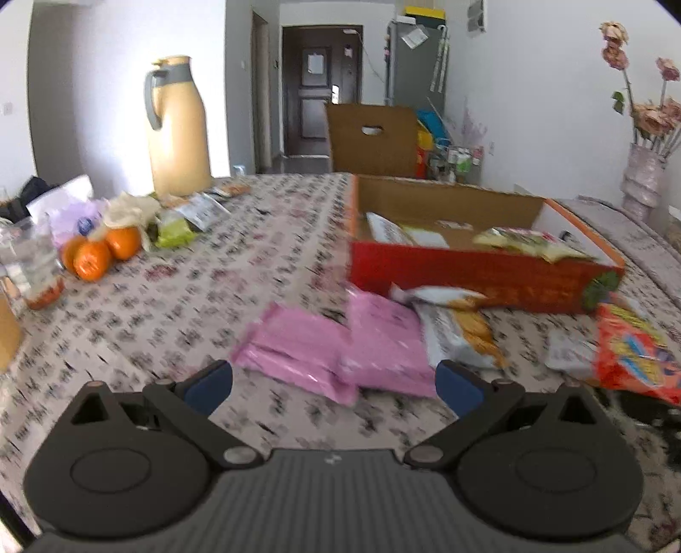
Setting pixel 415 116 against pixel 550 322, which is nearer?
pixel 550 322

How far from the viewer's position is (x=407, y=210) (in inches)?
18.50

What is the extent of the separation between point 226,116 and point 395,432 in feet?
9.386

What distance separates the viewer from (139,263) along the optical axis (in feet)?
1.194

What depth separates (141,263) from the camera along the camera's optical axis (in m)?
0.364

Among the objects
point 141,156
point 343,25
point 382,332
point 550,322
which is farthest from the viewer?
point 343,25

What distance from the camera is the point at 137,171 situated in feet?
8.465

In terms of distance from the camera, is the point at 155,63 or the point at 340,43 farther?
the point at 340,43

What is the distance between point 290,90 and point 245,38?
1679 mm

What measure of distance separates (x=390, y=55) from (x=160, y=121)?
9.197 ft

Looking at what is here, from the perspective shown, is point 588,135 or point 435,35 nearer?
point 588,135

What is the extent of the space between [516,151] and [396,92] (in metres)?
1.665

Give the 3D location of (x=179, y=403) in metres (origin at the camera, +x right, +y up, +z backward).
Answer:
(-0.043, -0.033, -0.076)

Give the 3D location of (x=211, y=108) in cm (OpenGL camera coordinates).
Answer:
(-107.1, 152.4, -229.9)

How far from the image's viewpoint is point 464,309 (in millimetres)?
244

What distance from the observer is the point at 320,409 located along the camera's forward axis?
204mm

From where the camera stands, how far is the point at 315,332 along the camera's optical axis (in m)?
0.237

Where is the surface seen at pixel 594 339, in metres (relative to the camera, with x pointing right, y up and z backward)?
(0.277, -0.059, -0.253)

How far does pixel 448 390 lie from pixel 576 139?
1.380 meters

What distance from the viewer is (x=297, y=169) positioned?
3739mm

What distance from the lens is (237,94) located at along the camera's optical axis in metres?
2.563

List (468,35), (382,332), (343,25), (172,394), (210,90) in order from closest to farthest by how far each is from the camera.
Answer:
1. (172,394)
2. (382,332)
3. (468,35)
4. (210,90)
5. (343,25)

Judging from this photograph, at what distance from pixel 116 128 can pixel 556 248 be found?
11.434 ft
